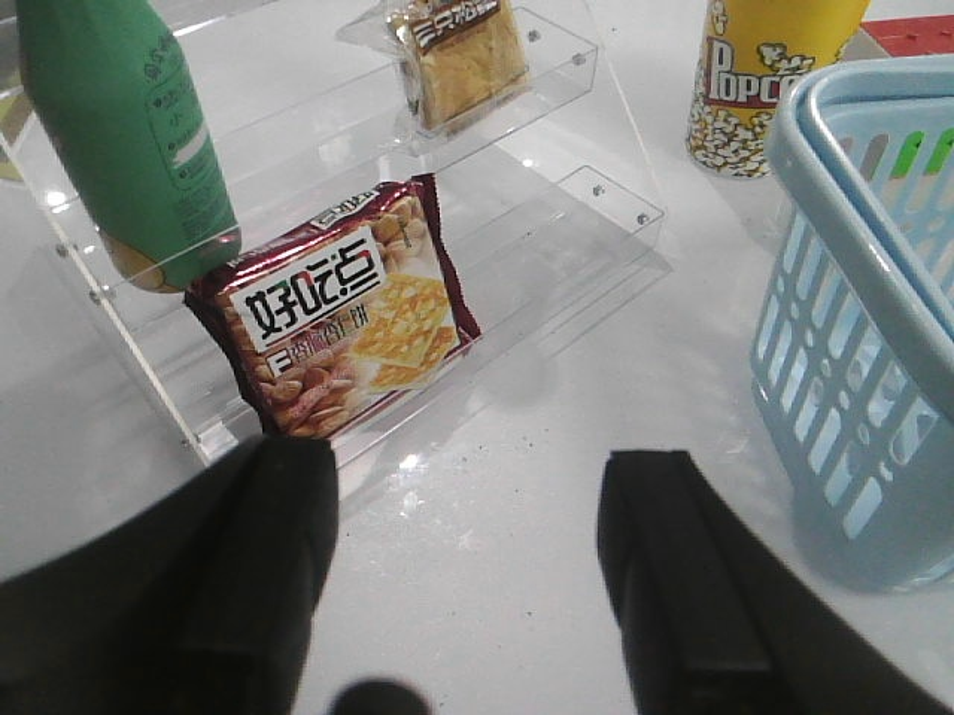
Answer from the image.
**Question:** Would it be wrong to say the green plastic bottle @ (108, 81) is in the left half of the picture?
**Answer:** no

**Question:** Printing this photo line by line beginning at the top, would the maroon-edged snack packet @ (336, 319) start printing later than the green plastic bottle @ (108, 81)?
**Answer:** yes

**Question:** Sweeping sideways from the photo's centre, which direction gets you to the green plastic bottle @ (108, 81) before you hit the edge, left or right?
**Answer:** left

